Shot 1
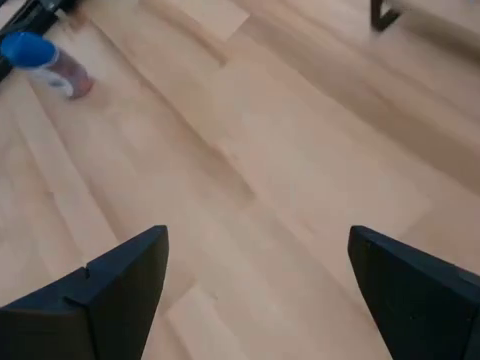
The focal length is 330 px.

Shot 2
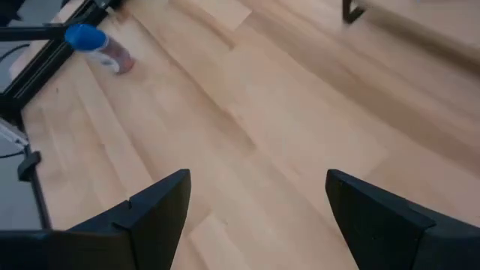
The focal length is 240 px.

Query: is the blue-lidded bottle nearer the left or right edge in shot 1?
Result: Left
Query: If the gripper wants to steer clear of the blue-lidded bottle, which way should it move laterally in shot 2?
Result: Right
